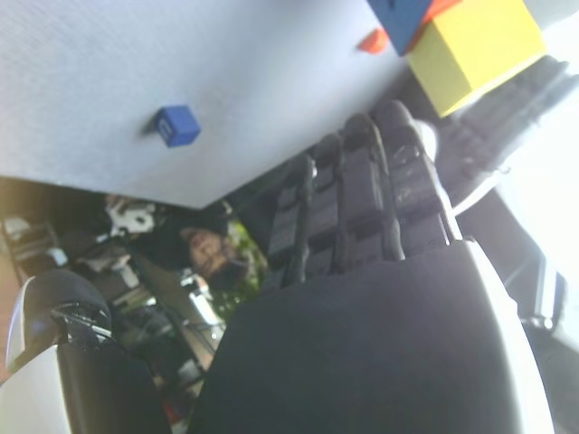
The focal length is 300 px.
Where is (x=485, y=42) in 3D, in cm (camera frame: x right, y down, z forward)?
(13.1, -14.1, 21.9)

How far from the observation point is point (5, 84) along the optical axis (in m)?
0.193

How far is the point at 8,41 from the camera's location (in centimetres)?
16.9

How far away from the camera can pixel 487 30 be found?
218mm

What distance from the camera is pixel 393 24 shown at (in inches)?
10.13

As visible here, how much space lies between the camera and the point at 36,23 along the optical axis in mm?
170

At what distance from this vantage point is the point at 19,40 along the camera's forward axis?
0.566 ft

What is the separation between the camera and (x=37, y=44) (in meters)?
0.182

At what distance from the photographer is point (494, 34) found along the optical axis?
0.218 metres

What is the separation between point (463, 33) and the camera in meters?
0.220
